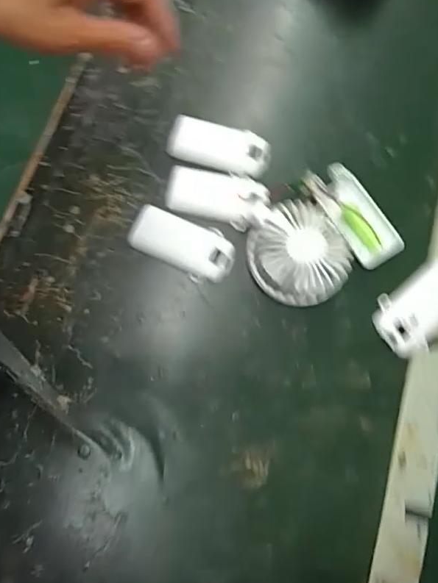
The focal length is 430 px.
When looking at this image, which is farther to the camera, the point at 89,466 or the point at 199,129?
the point at 199,129

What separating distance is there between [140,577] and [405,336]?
0.963 feet

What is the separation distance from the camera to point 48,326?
1.261 feet

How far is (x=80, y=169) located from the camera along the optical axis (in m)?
0.409

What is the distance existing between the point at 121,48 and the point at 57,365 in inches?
10.36

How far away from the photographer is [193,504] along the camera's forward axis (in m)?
0.377

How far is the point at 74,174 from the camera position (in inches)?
16.07

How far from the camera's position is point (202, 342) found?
0.395 meters

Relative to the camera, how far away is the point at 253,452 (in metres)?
0.384

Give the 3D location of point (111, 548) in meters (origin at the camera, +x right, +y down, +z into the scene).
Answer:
(-0.086, 0.202, 0.362)

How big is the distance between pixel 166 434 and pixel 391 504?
0.633 feet

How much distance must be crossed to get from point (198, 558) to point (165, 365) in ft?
0.503

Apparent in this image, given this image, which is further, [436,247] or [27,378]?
[436,247]

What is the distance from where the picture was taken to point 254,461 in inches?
15.03

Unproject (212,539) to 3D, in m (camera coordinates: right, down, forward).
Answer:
(-0.007, 0.201, 0.376)

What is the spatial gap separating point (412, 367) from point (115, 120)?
1.208 ft

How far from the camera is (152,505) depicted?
37.3cm

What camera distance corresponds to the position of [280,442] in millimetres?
388

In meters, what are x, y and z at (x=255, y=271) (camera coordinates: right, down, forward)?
(0.031, -0.020, 0.388)

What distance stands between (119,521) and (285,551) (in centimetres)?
13.7

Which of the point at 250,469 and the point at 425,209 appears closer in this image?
the point at 250,469
